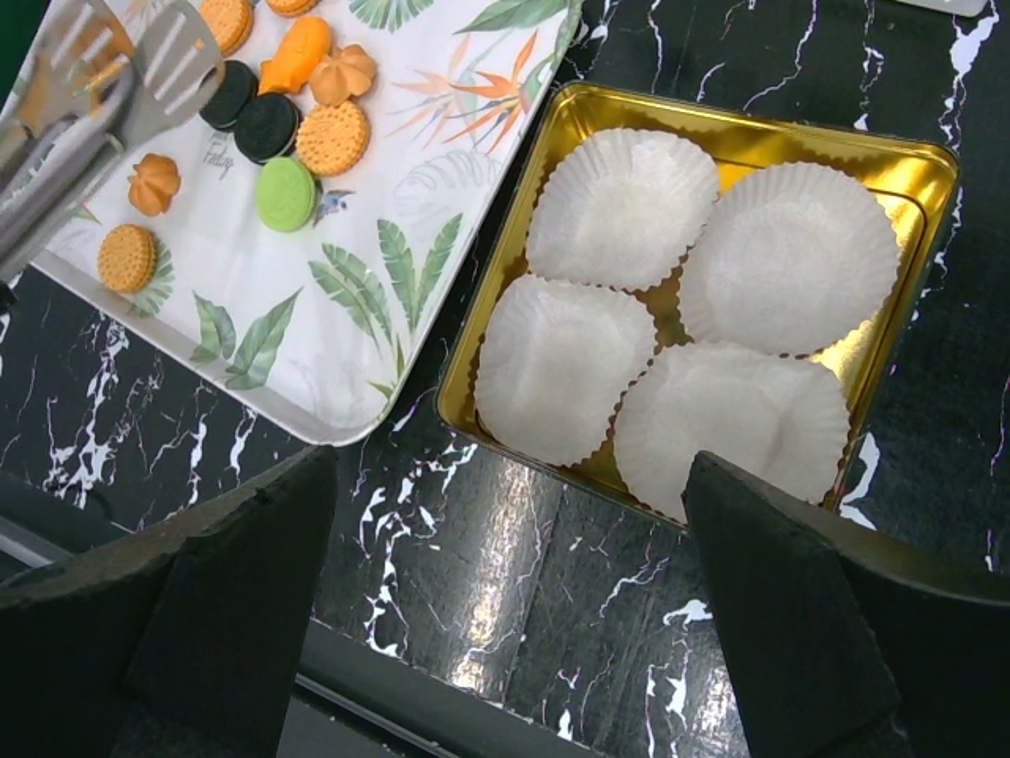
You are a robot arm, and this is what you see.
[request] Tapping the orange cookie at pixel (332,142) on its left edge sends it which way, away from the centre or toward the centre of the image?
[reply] toward the centre
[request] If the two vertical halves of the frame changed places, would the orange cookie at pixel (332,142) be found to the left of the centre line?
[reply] no
